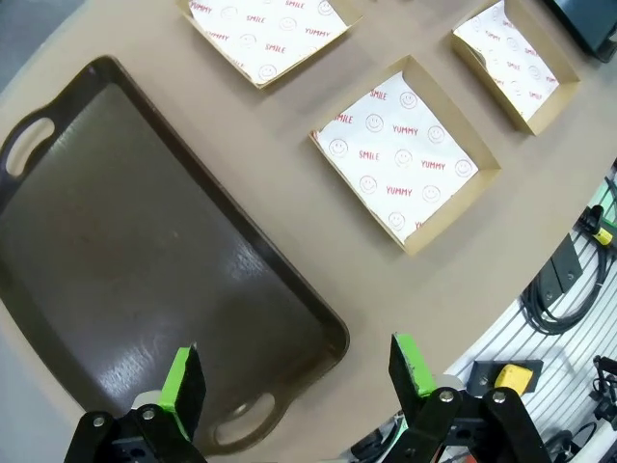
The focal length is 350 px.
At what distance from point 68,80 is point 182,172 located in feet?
0.640

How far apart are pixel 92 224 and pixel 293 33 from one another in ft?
0.922

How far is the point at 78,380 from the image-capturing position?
1.040 feet

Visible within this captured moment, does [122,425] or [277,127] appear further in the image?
[277,127]

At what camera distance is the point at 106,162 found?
30.9 cm

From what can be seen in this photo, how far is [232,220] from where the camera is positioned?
1.039 feet

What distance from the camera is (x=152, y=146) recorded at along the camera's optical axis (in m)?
0.310

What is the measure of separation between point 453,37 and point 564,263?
0.430m

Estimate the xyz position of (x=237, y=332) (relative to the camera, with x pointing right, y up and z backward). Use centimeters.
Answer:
(-6.2, -9.0, -32.5)

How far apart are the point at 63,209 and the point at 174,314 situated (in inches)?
6.52

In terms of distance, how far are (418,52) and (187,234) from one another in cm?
30.5

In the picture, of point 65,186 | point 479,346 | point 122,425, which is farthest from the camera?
point 479,346

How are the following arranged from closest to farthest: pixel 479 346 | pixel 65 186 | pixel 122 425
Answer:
pixel 122 425, pixel 65 186, pixel 479 346

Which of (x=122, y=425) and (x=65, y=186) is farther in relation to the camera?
(x=65, y=186)

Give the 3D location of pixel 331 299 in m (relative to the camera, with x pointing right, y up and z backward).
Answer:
(0.028, -0.058, -0.331)

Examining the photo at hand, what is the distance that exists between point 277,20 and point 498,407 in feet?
1.199

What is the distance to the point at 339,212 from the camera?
12.90 inches

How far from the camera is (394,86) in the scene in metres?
0.315

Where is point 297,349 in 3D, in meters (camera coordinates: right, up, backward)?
(-0.005, -0.108, -0.330)

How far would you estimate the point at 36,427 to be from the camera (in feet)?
1.044

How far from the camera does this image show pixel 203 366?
1.066 ft

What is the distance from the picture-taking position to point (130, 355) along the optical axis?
1.048ft

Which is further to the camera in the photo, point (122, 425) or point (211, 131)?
point (211, 131)
